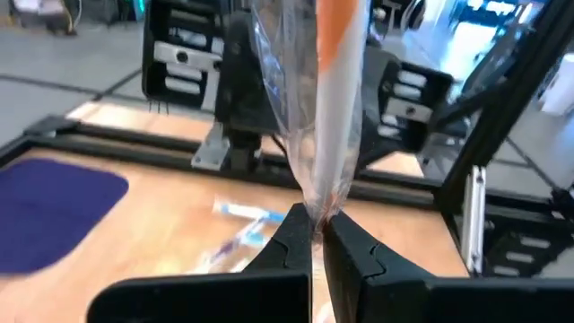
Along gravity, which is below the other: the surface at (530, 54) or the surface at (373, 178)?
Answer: The surface at (373, 178).
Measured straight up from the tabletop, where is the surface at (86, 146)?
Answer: 1.5 cm.
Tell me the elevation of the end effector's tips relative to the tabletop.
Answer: 25.0 cm.
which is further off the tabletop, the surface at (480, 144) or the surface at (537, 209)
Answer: The surface at (480, 144).
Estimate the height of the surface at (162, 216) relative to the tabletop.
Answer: 0.0 cm.
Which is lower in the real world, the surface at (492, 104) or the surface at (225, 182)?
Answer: The surface at (225, 182).
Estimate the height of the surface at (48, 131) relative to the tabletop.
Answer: 1.9 cm.
